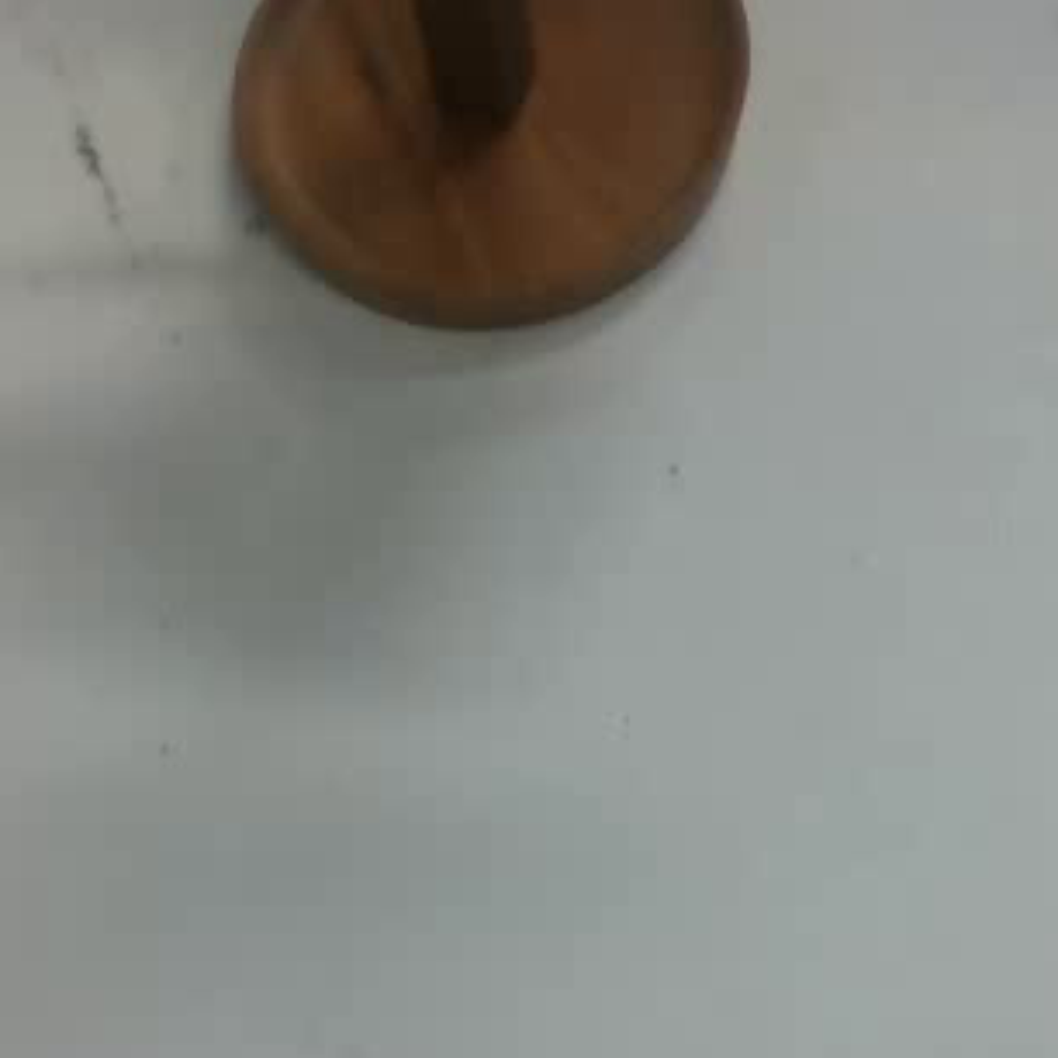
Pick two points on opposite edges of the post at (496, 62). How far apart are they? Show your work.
Physical size ~ 2.9 cm
Edge pixels: (430, 62), (534, 62)
Apparent size = 534 - 430 = 104 px
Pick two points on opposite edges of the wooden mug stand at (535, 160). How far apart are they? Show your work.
Physical size ~ 13.7 cm
Edge pixels: (243, 160), (724, 160)
Apparent size = 724 - 243 = 481 px
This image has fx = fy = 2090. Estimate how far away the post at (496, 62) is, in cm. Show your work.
Distance = focal length * physical size / apparent size = 2090 * 2.9 / 104 = 58.3 cm
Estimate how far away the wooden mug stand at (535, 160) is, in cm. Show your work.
Distance = focal length * physical size / apparent size = 2090 * 13.7 / 481 = 59.5 cm
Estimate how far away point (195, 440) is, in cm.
59.7
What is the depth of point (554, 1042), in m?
0.519
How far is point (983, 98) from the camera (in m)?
0.597
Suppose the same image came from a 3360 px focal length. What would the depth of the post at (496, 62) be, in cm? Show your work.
Distance = focal length * physical size / apparent size = 3360 * 2.9 / 104 = 93.7 cm
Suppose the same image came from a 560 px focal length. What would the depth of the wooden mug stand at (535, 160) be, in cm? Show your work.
Distance = focal length * physical size / apparent size = 560 * 13.7 / 481 = 16.0 cm
